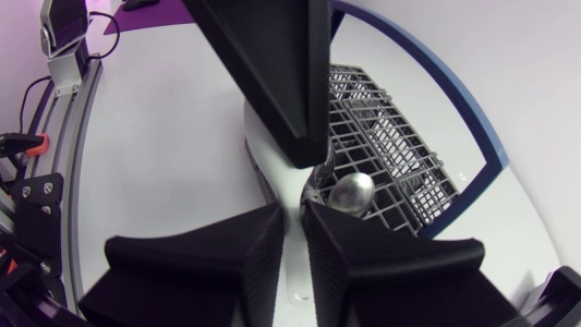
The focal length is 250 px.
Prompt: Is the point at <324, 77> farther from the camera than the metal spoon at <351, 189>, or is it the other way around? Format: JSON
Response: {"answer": "metal spoon at <351, 189>"}

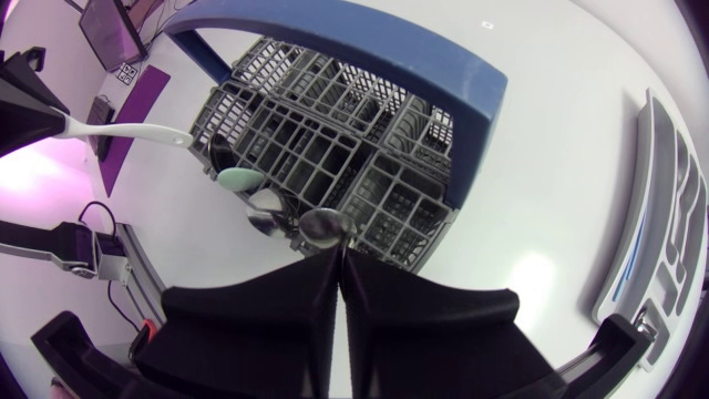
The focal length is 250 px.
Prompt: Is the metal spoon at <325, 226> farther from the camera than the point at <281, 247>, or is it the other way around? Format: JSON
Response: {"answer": "point at <281, 247>"}

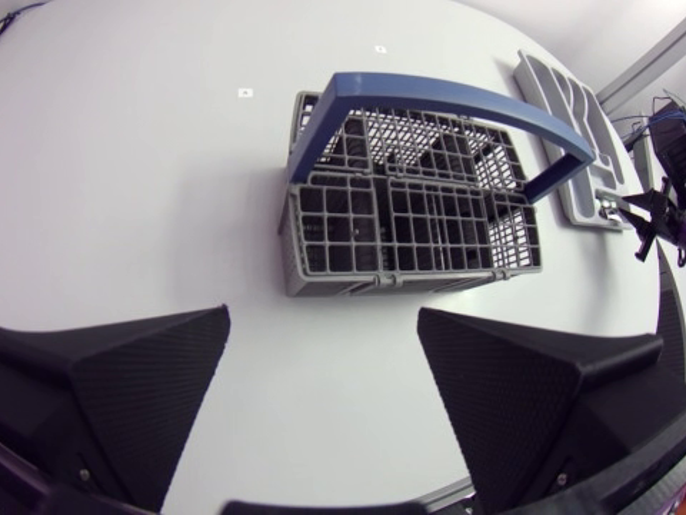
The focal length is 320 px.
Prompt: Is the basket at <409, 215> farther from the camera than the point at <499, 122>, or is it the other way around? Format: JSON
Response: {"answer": "basket at <409, 215>"}

